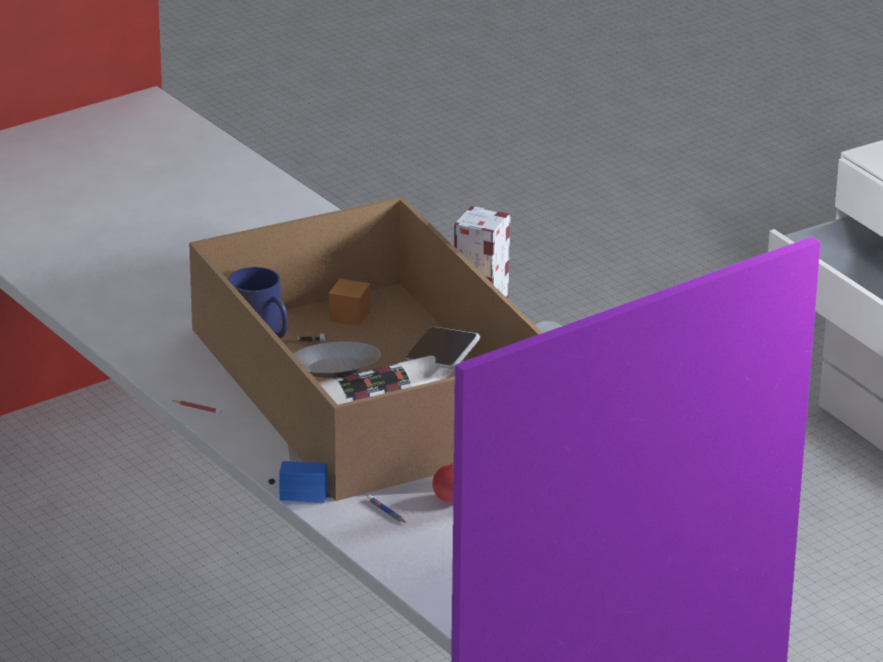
**Estimate how far from the lens the spot at pixel (387, 311) is. Reply in plain English.**
Measured from the camera, the spot at pixel (387, 311) is 535 centimetres away.

**How distant is the block @ (303, 482) from the cube @ (349, 302)? Reply in plain English.**
The vector from the cube @ (349, 302) to the block @ (303, 482) has a length of 56 centimetres.

**How far from the camera would you say the cube @ (349, 302) is? Reply in plain English.**
The distance from the camera to the cube @ (349, 302) is 529 centimetres.

**Depth reading at the block @ (303, 482)? Reply in plain English.**
Looking through the camera, the block @ (303, 482) is about 481 centimetres away.

**Report the depth value at the pencil @ (385, 508). Reply in plain English.**
Along the camera's viewing axis, the pencil @ (385, 508) is 480 centimetres out.

**Can you see whether the spot at pixel (619, 119) or the spot at pixel (782, 421) is farther from the camera? Reply in plain English.**
From the camera's viewpoint, the farther of the spot at pixel (619, 119) and the spot at pixel (782, 421) is the spot at pixel (619, 119).

**What is the depth value of the plate @ (337, 358)? Reply in plain English.**
In this image, the depth of the plate @ (337, 358) is roughly 507 centimetres.

**Distance of the pencil @ (385, 508) relative to the plate @ (337, 358)? Reply in plain English.**
The straight-line distance between the plate @ (337, 358) and the pencil @ (385, 508) is 37 centimetres.

